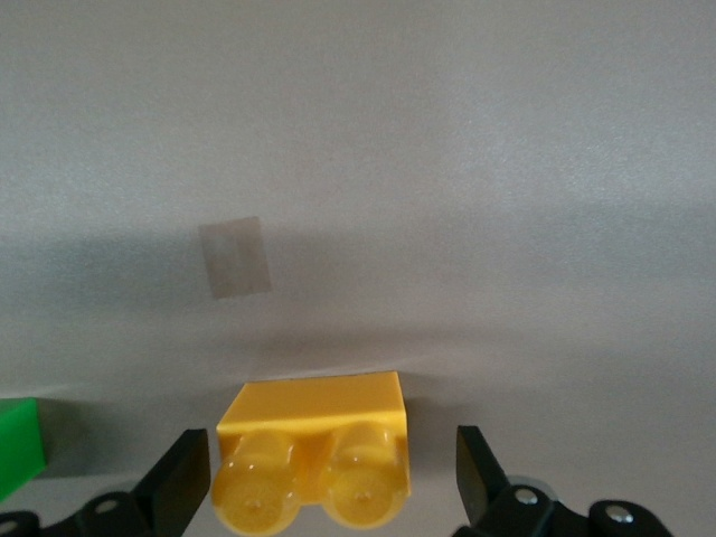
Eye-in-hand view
1. Which of the green plastic brick at <20, 441> or the yellow block at <304, 441> would come nearer the other if slid leftward in the camera's view?
the yellow block
2. If this photo were mirrored left-to-right, would the yellow block at <304, 441> then appear to the left of the green plastic brick at <20, 441>?
yes
